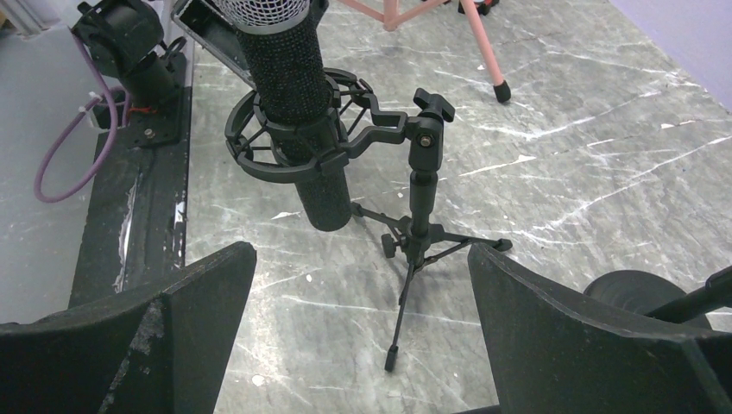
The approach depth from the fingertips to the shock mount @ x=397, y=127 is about 96 millimetres.
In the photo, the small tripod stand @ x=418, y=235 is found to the right of the gripper.
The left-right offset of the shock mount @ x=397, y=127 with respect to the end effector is 20 millimetres to the right.
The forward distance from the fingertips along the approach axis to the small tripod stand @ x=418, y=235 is 99 millimetres.
